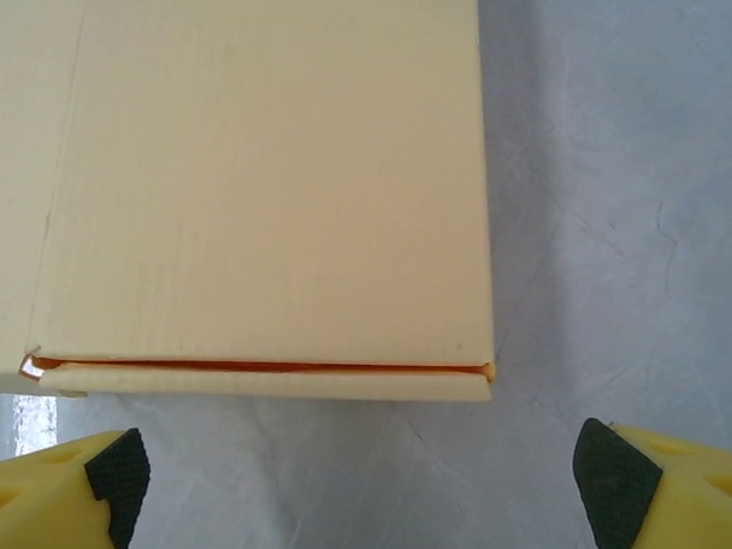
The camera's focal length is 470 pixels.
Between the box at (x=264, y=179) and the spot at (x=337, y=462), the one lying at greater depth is the spot at (x=337, y=462).
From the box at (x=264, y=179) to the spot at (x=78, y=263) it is 4.6 cm.
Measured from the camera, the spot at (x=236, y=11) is 12.1 cm away.
